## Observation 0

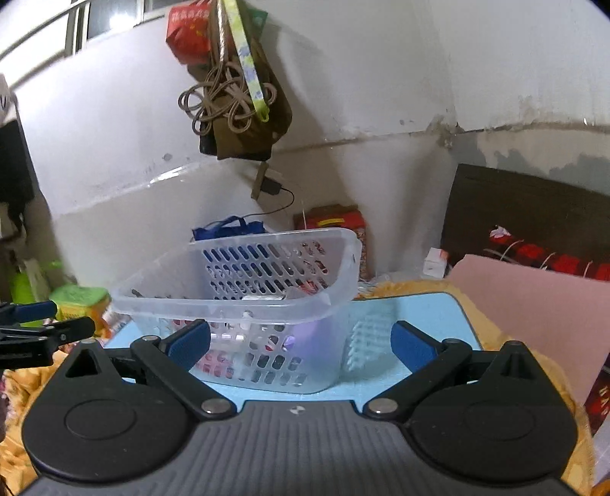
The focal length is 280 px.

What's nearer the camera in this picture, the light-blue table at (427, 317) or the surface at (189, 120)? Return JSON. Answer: {"answer": "light-blue table at (427, 317)"}
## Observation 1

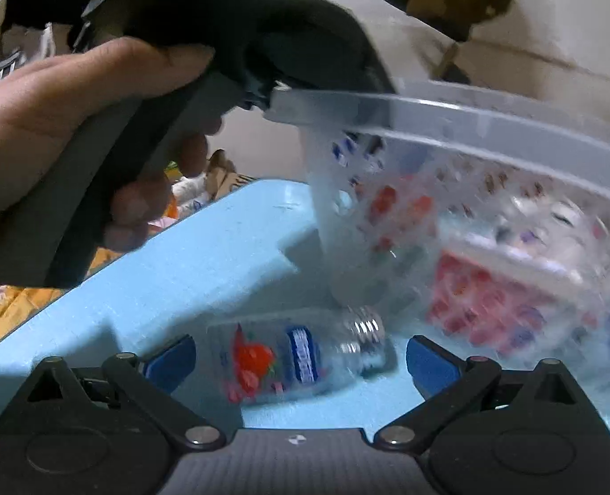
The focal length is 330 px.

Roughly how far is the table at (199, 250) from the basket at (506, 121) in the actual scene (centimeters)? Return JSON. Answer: {"answer_cm": 23.9}
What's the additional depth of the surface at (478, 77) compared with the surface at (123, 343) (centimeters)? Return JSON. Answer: {"answer_cm": 52.3}
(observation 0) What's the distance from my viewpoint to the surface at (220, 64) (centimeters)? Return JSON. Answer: {"answer_cm": 63.3}
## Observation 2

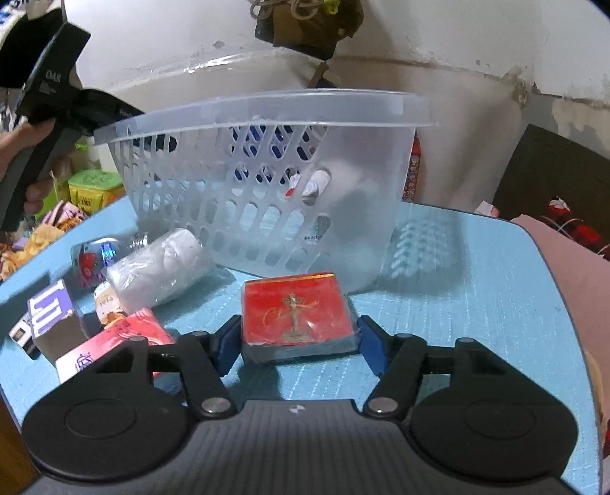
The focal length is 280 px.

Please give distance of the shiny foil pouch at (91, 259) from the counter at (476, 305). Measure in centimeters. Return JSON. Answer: {"answer_cm": 30.0}
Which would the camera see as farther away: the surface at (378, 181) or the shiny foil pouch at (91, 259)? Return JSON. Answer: {"answer": "shiny foil pouch at (91, 259)"}
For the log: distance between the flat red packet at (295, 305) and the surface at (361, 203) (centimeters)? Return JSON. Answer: {"answer_cm": 6.4}
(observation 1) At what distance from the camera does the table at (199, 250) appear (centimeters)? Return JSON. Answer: {"answer_cm": 26.6}
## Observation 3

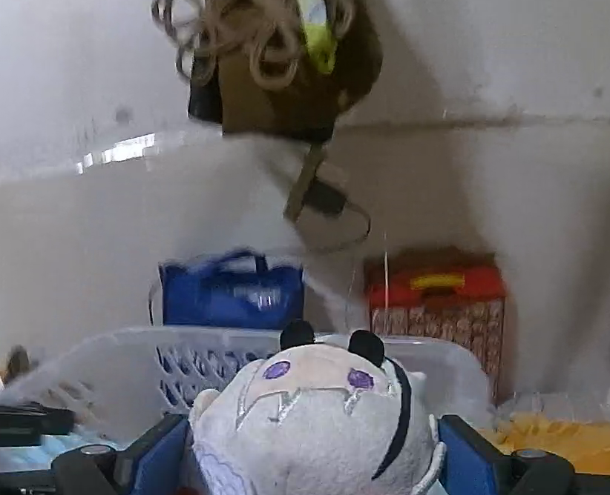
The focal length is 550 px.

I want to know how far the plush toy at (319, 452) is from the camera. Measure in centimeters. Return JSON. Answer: {"answer_cm": 11.4}
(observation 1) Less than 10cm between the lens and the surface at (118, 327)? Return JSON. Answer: {"answer": false}
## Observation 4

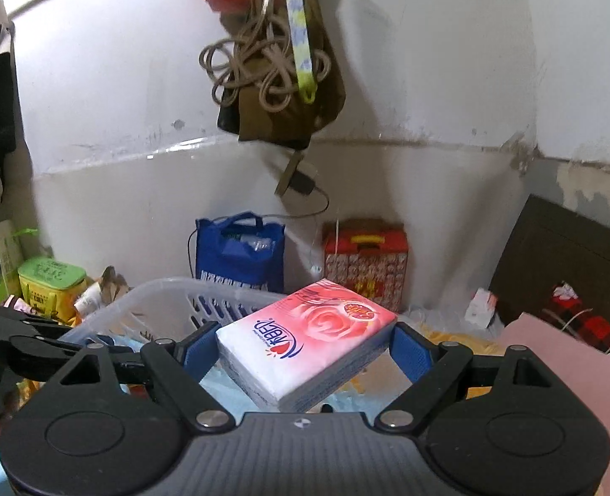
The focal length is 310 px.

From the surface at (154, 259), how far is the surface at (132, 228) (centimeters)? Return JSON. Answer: {"answer_cm": 12.3}
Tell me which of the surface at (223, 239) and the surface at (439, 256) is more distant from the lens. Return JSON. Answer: {"answer": "surface at (439, 256)"}
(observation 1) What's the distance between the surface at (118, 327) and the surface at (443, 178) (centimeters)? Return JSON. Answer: {"answer_cm": 20.3}
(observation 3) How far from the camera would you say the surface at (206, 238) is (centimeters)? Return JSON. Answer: {"answer_cm": 99.3}
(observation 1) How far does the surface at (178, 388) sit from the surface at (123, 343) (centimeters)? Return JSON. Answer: {"answer_cm": 5.5}
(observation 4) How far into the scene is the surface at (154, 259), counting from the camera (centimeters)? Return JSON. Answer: {"answer_cm": 92.6}
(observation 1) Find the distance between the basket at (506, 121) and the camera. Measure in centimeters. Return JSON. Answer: {"answer_cm": 8.4}
